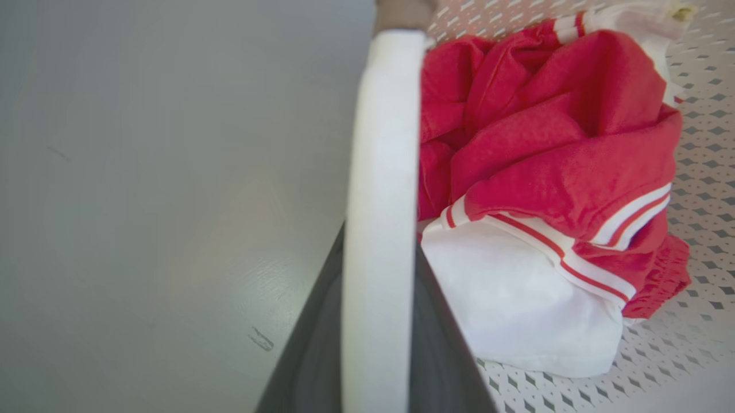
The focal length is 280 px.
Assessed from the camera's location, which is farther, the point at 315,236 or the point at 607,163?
the point at 315,236

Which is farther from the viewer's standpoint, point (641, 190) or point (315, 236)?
point (315, 236)

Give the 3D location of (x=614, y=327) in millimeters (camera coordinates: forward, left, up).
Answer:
(139, -130, -68)

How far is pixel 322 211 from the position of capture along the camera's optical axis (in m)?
0.215

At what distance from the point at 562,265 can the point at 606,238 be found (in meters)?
0.032

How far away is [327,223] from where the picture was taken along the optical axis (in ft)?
0.704

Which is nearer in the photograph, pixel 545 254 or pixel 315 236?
pixel 545 254

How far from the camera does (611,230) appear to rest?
118 mm

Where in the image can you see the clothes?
(545, 171)

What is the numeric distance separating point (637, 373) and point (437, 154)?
0.558 ft

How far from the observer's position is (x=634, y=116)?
4.65 inches

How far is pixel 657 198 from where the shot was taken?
0.398ft

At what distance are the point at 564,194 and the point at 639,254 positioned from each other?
0.242 ft

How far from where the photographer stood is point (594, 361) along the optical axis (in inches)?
5.70

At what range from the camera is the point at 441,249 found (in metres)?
0.152

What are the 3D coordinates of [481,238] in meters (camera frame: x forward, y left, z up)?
(0.149, -0.062, -0.022)

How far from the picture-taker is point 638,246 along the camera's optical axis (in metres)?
0.134
